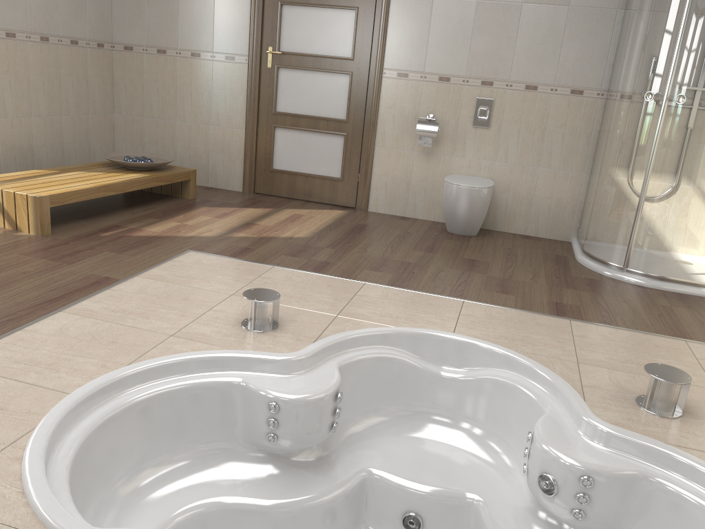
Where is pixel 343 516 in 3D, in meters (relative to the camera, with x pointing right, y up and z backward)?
(-0.03, -0.90, -2.18)

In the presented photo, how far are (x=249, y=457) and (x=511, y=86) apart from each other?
320cm

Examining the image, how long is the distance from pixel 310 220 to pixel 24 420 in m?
2.79

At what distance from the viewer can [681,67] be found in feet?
10.7

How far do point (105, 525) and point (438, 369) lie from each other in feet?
4.38

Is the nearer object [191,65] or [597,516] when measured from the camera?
[597,516]

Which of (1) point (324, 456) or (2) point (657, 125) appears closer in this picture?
(1) point (324, 456)

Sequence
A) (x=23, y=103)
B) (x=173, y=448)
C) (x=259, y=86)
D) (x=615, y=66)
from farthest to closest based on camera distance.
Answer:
1. (x=259, y=86)
2. (x=23, y=103)
3. (x=615, y=66)
4. (x=173, y=448)

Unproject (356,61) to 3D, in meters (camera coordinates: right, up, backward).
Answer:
(0.03, 1.50, -4.52)

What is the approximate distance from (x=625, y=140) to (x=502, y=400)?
1988 millimetres

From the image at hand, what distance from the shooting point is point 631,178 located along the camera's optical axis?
3.52 metres

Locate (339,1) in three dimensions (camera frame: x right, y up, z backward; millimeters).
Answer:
(-93, 1915, -4440)

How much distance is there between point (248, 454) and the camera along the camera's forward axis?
7.18 feet

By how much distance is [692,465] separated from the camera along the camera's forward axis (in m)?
1.77

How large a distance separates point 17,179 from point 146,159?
3.05ft

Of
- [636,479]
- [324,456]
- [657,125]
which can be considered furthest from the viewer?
[657,125]

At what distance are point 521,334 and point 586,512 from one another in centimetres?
90

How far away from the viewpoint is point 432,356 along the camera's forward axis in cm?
254

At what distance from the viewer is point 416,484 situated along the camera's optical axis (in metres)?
2.22

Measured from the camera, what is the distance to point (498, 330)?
2662 millimetres

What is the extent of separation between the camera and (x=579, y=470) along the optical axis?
1831mm

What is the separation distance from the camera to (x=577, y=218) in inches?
172

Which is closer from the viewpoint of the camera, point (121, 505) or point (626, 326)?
point (121, 505)
